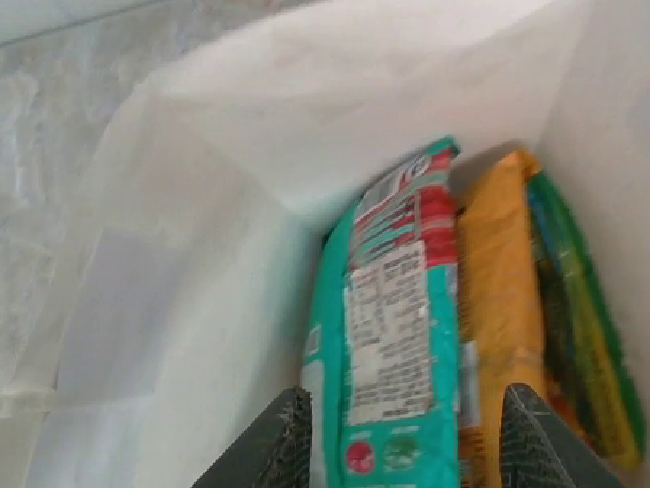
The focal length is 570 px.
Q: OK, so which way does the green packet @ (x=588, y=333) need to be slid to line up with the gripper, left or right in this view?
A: left
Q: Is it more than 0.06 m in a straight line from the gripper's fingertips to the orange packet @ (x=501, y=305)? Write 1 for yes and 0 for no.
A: 1
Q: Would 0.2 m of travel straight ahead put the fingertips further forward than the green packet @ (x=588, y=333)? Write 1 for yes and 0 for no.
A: 1
